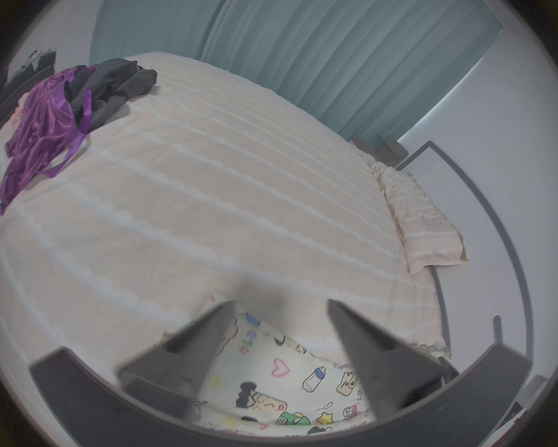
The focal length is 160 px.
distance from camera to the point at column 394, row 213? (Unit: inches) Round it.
The depth is 23 in.
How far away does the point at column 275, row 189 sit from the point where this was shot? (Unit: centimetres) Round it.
It's 29 cm away.
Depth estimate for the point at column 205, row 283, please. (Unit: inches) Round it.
Its depth is about 6 in.
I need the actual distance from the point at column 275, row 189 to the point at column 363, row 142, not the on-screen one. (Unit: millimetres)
The distance is about 1426 mm.
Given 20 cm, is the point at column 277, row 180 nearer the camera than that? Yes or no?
no
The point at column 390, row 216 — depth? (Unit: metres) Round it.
I'd say 0.58 m.
